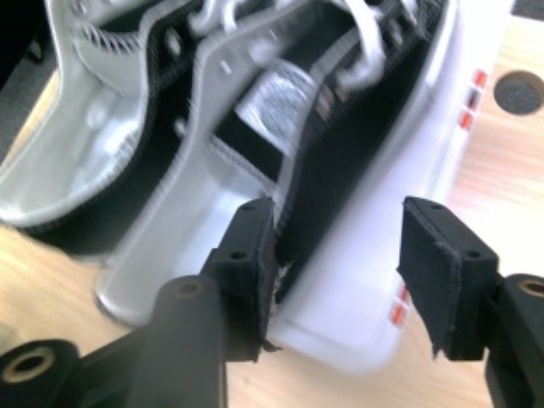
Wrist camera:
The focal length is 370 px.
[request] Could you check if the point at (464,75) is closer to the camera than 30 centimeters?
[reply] Yes.
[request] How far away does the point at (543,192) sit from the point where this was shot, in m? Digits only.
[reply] 0.32
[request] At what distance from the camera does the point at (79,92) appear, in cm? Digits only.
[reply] 21
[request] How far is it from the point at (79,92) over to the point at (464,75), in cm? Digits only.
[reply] 21
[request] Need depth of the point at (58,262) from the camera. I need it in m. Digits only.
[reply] 0.44
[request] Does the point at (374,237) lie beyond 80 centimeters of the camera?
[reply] No.
